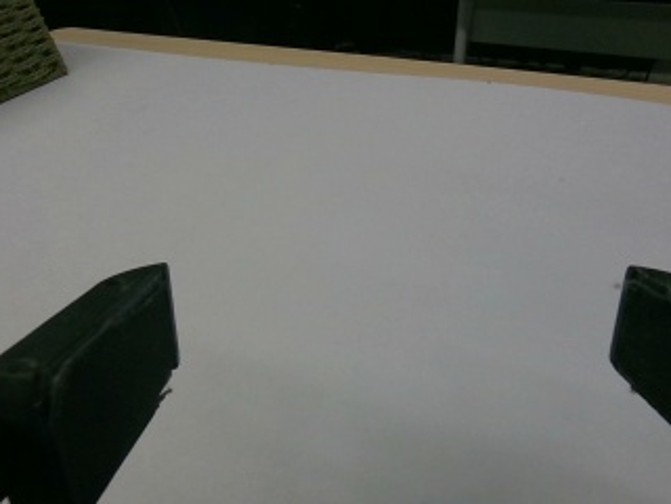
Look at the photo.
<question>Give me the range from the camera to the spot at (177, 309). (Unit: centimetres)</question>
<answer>~21.1 centimetres</answer>
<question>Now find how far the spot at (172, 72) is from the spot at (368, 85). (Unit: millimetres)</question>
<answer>~185 millimetres</answer>
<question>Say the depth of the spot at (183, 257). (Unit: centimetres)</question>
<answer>~23.7 centimetres</answer>
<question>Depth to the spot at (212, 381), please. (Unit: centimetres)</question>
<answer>~18.1 centimetres</answer>
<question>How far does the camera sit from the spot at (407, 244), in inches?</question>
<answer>~9.1 inches</answer>
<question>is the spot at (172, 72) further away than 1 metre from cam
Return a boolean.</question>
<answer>false</answer>
